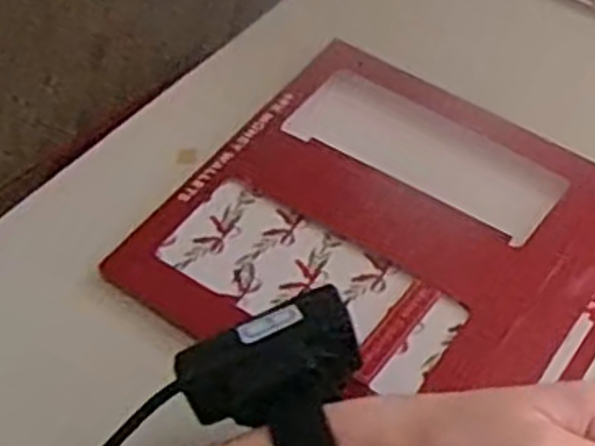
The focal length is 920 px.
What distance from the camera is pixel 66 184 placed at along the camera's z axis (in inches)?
19.39

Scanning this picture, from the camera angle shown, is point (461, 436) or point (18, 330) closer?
point (461, 436)

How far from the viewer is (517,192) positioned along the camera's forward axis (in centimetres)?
46.5

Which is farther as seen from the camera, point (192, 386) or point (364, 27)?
point (364, 27)

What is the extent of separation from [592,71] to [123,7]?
38.7cm

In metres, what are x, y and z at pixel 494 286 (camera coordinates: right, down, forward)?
(0.092, 0.029, 0.423)

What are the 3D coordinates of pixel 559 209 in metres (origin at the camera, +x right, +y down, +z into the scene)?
(0.130, -0.007, 0.449)

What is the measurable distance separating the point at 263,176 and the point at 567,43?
0.205m

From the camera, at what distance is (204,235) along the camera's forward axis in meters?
0.458

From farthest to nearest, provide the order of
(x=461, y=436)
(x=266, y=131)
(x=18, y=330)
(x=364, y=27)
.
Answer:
(x=364, y=27) > (x=266, y=131) > (x=18, y=330) > (x=461, y=436)

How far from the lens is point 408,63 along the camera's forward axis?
541 mm

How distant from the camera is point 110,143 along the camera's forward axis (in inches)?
20.19

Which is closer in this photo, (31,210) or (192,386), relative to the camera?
(192,386)

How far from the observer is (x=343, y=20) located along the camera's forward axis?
560mm

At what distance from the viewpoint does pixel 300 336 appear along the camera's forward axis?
0.350 metres

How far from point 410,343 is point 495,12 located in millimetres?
250

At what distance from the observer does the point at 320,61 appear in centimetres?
52.3

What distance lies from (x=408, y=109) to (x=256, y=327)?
0.196m

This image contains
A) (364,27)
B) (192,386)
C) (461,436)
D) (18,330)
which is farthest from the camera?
(364,27)

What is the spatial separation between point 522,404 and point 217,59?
0.316m

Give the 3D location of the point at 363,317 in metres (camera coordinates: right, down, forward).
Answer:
(0.030, 0.043, 0.419)

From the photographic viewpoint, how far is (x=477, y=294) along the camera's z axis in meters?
0.421

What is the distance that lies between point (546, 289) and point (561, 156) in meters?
0.086
